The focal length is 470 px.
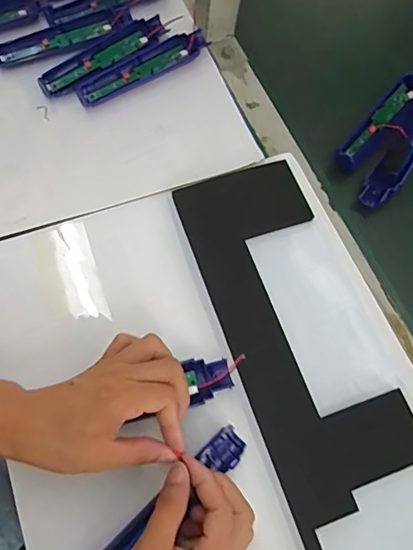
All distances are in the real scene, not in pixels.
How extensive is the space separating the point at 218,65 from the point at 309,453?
0.441 m

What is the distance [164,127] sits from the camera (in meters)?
0.530

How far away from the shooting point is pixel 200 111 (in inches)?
21.15

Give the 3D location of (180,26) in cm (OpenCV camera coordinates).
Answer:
(-3.2, -30.2, 55.7)

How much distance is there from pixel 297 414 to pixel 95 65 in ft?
1.448

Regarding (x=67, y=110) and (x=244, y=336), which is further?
(x=67, y=110)

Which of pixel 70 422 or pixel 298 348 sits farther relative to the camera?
pixel 298 348

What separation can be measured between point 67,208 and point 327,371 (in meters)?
0.300

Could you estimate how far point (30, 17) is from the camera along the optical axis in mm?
548

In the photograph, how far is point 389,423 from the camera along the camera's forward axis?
0.441 metres

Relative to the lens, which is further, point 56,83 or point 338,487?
point 56,83

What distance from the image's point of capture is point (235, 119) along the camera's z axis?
542 mm

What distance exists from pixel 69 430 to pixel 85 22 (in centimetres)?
47.9

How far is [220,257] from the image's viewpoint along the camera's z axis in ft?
1.596

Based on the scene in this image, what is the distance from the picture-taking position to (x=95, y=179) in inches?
19.50

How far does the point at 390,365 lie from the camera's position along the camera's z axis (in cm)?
46.2

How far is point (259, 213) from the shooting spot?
0.502m

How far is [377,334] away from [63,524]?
335mm

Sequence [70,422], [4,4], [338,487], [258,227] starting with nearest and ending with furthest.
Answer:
[70,422] → [338,487] → [258,227] → [4,4]

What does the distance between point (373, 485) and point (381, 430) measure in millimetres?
45

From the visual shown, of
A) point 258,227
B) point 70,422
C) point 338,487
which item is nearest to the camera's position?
point 70,422

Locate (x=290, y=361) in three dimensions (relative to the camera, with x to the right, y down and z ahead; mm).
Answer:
(78, 79, 453)

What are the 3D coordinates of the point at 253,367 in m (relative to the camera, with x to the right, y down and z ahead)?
(0.042, 0.084, 0.444)
